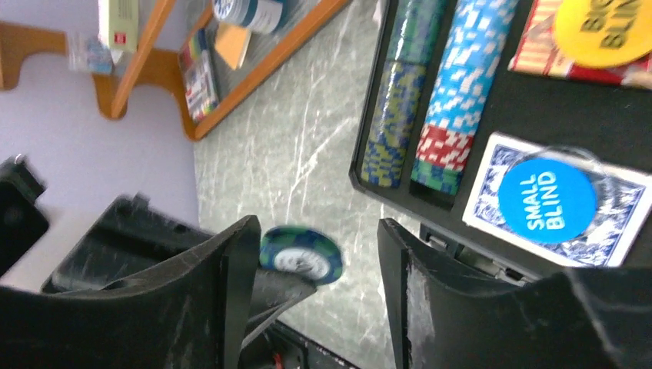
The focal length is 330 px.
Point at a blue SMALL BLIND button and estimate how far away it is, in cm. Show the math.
Location: (547, 192)
Edges: (547, 159), (547, 243)
Size in pixels = 243 - 159 = 84 px
Real size ≈ 4.9 cm
Distance from the camera = focal length * real size / size in pixels = 330 * 4.9 / 84 = 19.3 cm
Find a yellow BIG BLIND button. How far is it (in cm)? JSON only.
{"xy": [603, 27], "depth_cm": 16.4}
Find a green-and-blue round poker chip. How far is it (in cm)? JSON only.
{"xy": [300, 251], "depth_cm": 15.2}
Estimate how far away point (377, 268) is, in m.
0.382
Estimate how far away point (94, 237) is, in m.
0.168
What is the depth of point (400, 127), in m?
0.272
